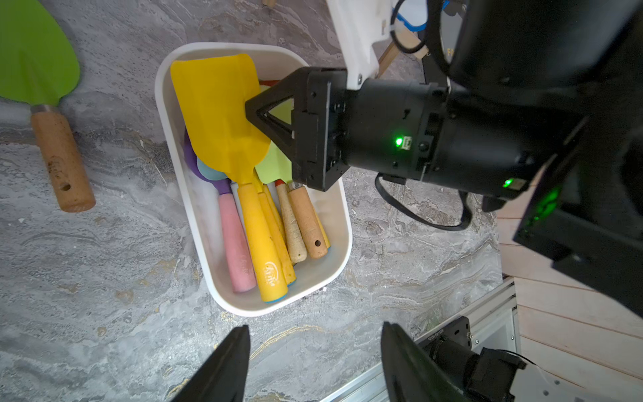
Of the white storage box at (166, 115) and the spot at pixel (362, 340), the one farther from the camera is the spot at pixel (362, 340).
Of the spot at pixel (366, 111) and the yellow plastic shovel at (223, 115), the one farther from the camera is the yellow plastic shovel at (223, 115).
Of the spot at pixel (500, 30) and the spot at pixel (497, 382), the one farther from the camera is the spot at pixel (497, 382).
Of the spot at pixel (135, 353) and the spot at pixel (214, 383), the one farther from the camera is the spot at pixel (135, 353).
